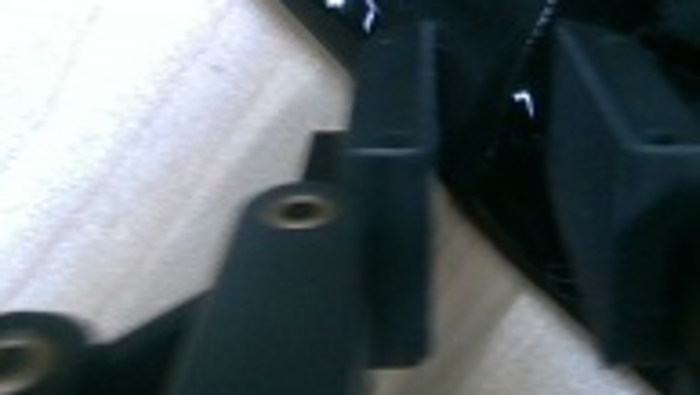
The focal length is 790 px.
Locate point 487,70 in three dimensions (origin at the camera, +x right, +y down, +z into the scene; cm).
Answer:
(1.8, -1.6, 9.9)

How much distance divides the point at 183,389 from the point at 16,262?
0.198ft

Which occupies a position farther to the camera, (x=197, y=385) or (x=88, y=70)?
(x=88, y=70)

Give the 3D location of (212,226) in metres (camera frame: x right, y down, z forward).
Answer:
(-0.018, 0.004, 0.109)

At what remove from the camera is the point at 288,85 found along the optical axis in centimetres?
11.4

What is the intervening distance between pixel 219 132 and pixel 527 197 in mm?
44

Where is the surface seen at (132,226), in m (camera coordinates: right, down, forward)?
(-0.028, 0.003, 0.109)

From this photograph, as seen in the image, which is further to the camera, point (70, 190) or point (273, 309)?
point (70, 190)

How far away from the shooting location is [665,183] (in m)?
0.071

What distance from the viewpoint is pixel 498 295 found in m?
0.108

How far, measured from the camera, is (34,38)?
0.114 meters

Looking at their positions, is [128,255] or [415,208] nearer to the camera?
[415,208]

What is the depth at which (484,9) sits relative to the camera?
0.101 meters

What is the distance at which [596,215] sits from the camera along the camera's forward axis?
0.260 feet

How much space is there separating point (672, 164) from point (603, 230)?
1.0cm

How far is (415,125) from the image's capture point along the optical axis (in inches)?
2.96

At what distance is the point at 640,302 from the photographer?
7.7cm

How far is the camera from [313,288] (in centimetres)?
6.4

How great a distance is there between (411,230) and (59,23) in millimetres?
68

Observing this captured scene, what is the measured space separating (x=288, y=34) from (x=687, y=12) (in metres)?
0.055

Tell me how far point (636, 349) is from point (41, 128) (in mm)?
82
